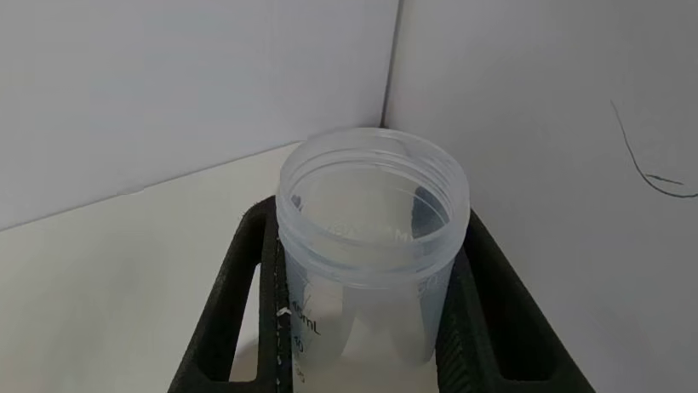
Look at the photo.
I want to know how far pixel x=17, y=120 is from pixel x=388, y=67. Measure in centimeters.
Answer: The vector from pixel x=17, y=120 to pixel x=388, y=67 has a length of 16.7 cm.
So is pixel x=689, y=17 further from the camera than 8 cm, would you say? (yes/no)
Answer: Yes
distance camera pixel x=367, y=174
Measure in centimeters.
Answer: Pixel x=367, y=174 appears at a camera distance of 12.3 cm.
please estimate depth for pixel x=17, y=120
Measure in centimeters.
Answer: In camera coordinates, pixel x=17, y=120 has a depth of 20.9 cm.
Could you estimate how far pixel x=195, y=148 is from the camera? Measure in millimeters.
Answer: From the viewpoint of this photo, pixel x=195, y=148 is 263 mm away.
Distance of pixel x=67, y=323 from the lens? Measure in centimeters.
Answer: The camera sees pixel x=67, y=323 at a depth of 22.2 cm.
